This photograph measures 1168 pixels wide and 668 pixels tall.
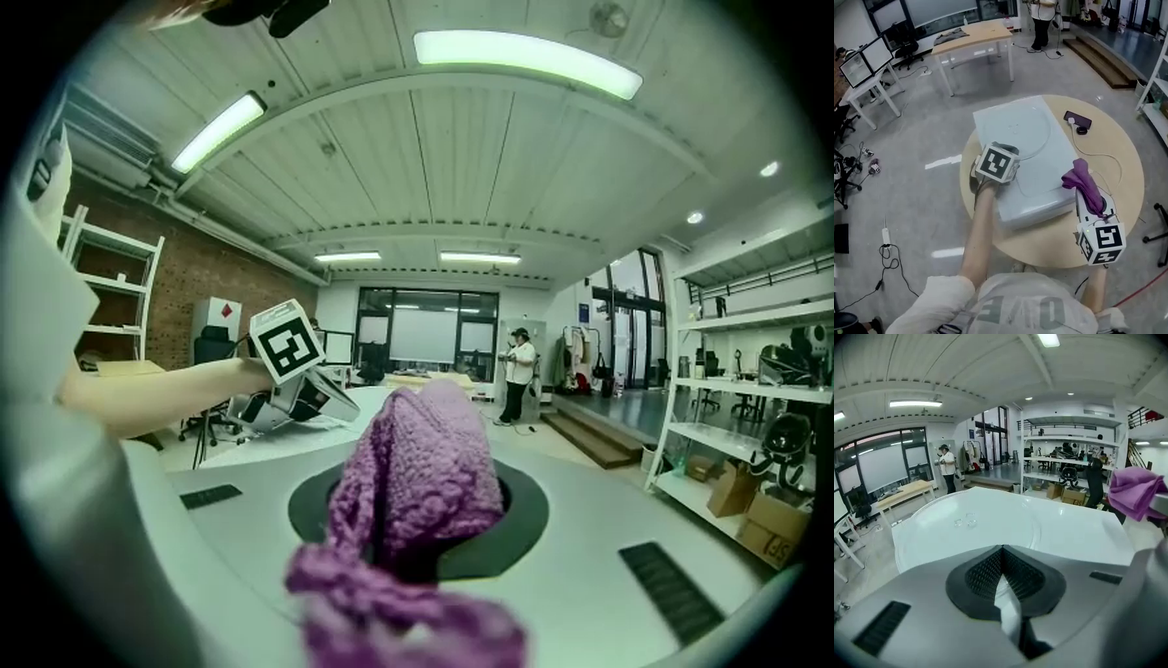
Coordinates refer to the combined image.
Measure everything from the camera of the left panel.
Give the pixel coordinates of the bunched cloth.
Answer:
[425,476]

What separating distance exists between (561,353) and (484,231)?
123.16 inches

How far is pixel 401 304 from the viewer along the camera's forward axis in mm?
4883

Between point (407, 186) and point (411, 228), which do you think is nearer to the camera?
point (407, 186)

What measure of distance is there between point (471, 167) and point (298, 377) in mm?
2262

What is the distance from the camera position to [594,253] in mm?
2308

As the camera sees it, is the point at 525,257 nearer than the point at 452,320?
Yes

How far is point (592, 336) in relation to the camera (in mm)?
3748

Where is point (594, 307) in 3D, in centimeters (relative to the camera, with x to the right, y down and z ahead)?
(431.6, -71.7, 395.2)

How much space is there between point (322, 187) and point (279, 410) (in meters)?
2.716

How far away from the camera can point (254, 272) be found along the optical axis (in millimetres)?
2917

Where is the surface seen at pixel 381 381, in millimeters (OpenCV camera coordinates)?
(-910, 1021, 4275)

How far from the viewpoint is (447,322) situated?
4.735 meters

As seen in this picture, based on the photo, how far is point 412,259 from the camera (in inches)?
155.12

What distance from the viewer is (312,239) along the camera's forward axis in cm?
284.5

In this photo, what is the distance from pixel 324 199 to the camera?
6.994 ft

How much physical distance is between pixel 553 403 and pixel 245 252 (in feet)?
22.283

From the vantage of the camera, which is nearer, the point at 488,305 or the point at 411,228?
the point at 411,228
